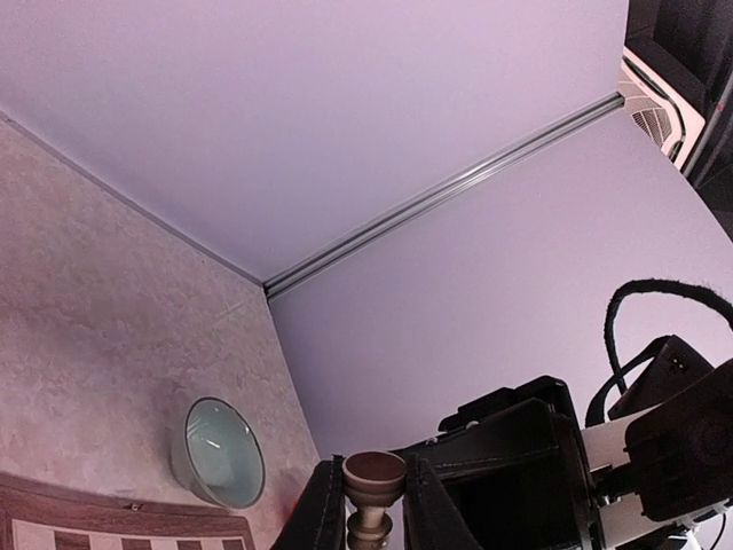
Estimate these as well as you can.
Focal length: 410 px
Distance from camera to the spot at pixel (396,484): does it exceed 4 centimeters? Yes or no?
yes
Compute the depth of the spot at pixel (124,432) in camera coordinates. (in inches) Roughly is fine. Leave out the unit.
13
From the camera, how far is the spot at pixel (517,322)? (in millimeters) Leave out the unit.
720
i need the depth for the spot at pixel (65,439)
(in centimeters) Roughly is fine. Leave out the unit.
25
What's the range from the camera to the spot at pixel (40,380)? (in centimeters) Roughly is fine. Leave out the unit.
26
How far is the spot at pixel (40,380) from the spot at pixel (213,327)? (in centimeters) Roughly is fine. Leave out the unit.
33
